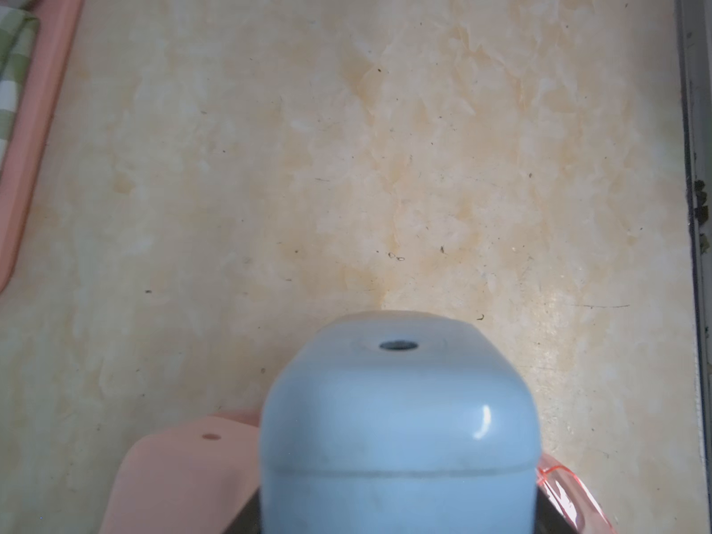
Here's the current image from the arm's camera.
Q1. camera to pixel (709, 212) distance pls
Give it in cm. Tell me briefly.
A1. From the lens, pixel (709, 212) is about 18.4cm away.

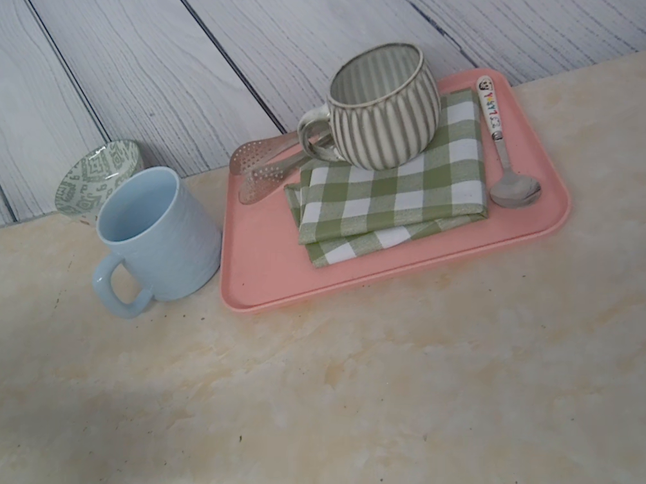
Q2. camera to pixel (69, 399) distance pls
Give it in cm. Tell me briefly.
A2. From the lens, pixel (69, 399) is about 39.7cm away.

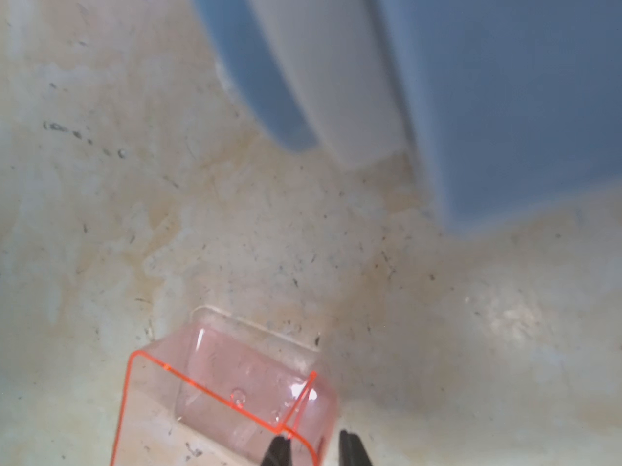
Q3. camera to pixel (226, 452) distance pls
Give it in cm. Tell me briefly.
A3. From the lens, pixel (226, 452) is about 12.1cm away.

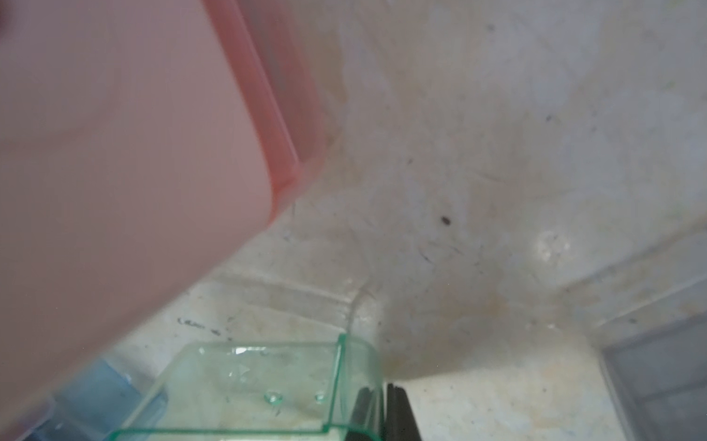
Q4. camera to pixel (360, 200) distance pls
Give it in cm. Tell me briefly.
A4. From the lens, pixel (360, 200) is about 8.1cm away.

